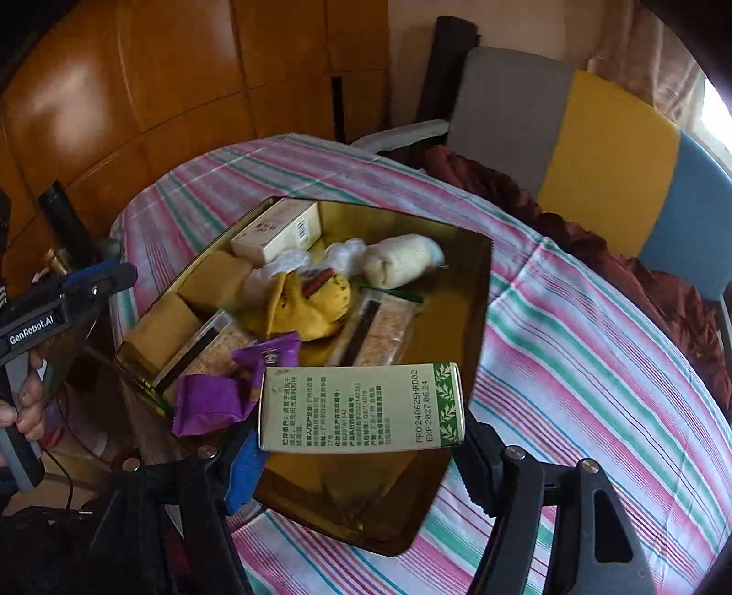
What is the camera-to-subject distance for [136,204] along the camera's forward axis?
0.516 metres

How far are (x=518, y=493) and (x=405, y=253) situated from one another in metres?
0.220

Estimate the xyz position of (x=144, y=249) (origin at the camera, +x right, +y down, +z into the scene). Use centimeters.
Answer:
(-37.9, -12.3, 37.6)

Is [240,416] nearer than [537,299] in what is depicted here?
Yes

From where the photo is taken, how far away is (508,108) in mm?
601

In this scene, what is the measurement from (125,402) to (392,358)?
281 millimetres

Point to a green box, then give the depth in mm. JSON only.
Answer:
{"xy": [362, 408], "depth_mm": 92}

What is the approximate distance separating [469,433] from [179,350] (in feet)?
0.789

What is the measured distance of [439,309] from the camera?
0.264m

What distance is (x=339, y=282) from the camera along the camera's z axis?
229 millimetres

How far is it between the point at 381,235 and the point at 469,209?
16.2cm

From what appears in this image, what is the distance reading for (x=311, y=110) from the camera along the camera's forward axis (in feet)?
2.917

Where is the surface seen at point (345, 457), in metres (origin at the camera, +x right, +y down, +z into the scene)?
(-0.011, 0.101, 0.188)

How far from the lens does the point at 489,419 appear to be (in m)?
0.197

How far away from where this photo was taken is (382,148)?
2.144 ft

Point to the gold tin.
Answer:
(476,284)

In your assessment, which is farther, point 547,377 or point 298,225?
point 298,225

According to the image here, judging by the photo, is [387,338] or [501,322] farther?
[501,322]

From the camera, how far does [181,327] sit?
221 mm

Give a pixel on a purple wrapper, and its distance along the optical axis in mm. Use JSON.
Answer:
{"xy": [215, 403], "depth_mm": 172}
